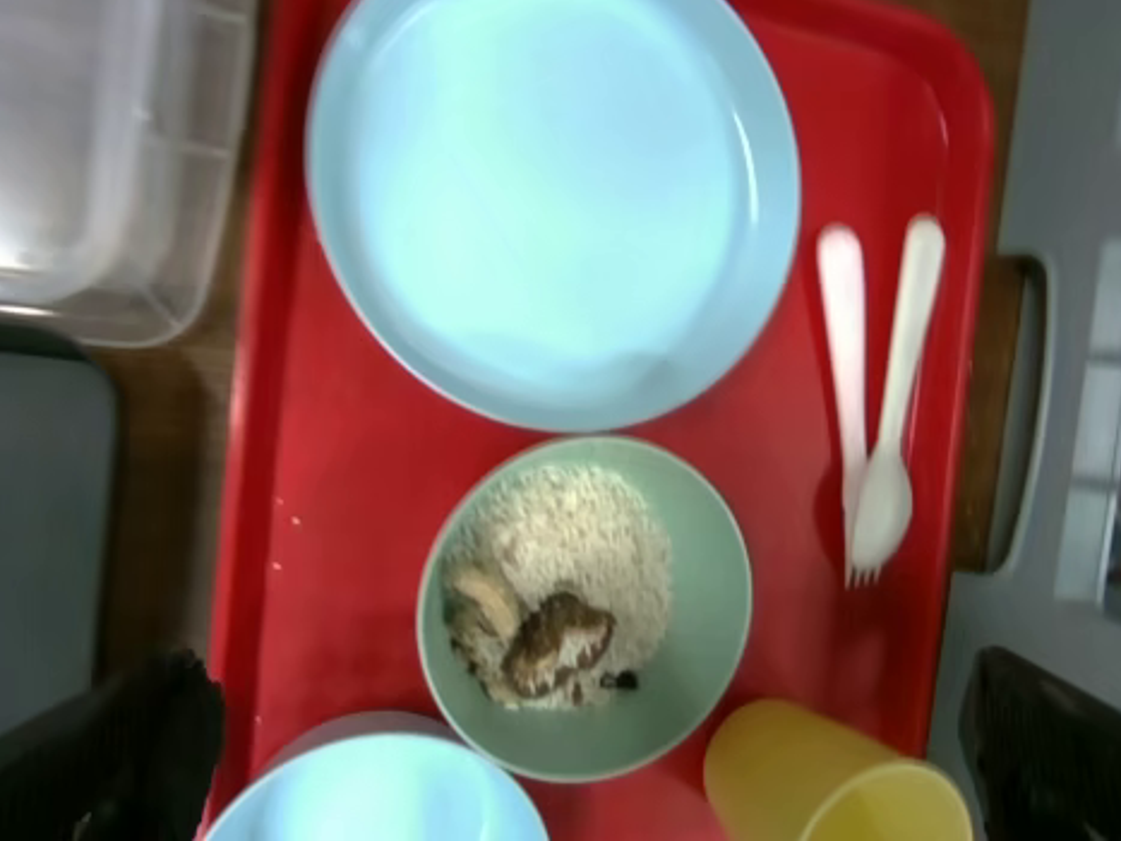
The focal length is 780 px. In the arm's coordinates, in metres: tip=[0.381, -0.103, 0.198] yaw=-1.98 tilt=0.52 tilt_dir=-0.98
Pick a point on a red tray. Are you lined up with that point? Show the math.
Red tray: at (358, 455)
Where the gripper would land: (429, 486)
Offset right in the image ≈ -0.025 m
Offset up in the image ≈ 0.012 m
Image right, in the arm's axes = (cos(yaw), sin(yaw)) = (cos(-1.98), sin(-1.98)) = (-0.398, -0.917)
Image up, in the arm's axes = (-sin(yaw), cos(yaw)) = (0.917, -0.398)
Move = offset right · image right + offset up · image up = -0.025 · (-0.398, -0.917) + 0.012 · (0.917, -0.398) = (0.021, 0.018) m
Goal = tip + move = (0.381, -0.103) + (0.021, 0.018) = (0.402, -0.085) m
Distance to move = √(0.021² + 0.018²) = 0.028 m
Lined up (within 0.02 m)? 0.028 ≥ 0.02, so no
